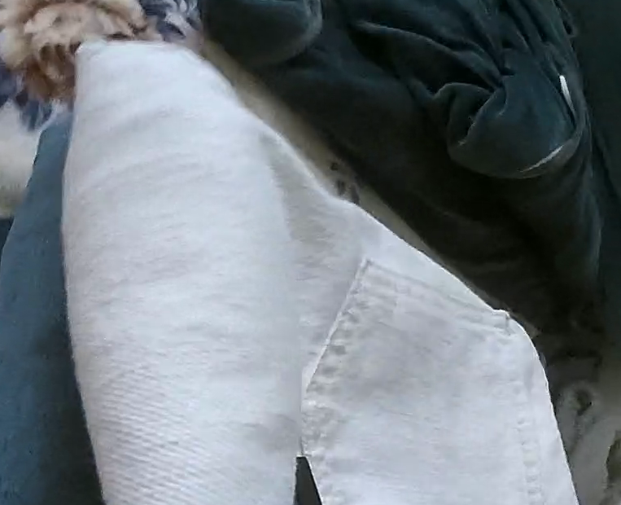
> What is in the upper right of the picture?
Crumpled dark teal velvety fabric
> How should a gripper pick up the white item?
Pinch a fold gently and lift slowly
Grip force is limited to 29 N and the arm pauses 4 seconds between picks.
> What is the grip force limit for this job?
29 N
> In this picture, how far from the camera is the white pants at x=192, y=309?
Close to 9.9 centimeters.
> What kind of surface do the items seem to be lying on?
A pale patterned fabric
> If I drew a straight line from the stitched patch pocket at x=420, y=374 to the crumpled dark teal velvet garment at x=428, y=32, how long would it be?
Roughly 31.1 centimeters in a straight line.
